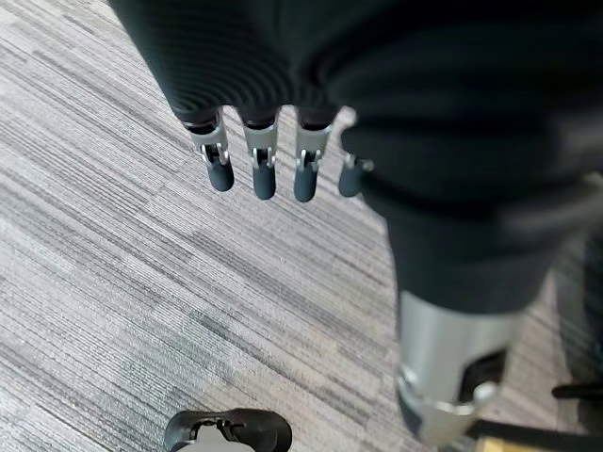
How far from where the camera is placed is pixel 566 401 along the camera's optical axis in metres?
0.599

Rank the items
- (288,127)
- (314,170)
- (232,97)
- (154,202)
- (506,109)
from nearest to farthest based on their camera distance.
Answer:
1. (506,109)
2. (232,97)
3. (314,170)
4. (154,202)
5. (288,127)

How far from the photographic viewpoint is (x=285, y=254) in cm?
55.5

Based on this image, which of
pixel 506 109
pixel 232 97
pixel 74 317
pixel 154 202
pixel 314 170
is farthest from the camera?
pixel 154 202

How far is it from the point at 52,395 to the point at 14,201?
12.39 inches

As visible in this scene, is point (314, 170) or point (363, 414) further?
point (363, 414)

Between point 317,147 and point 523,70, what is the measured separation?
0.308 feet

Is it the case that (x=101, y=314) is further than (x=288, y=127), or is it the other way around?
(x=288, y=127)

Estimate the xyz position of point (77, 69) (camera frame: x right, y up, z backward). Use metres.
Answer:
(-0.460, 0.354, -0.583)

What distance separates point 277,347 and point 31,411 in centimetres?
34.7

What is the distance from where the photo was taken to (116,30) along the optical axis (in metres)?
0.638

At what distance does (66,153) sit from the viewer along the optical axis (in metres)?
0.522

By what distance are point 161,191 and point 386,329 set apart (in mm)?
491

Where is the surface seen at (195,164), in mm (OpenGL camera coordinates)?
(-218, 158, -574)

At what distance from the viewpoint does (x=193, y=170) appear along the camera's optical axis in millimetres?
568

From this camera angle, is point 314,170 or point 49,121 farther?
point 49,121

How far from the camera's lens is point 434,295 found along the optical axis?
2.40 inches

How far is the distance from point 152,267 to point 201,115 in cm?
48.0

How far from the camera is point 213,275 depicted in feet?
1.678

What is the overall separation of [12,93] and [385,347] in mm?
841

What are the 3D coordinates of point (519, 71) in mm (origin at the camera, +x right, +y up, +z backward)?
(27, 22, -37)

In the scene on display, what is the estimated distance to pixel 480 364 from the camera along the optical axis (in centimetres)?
6.8

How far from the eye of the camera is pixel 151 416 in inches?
16.87
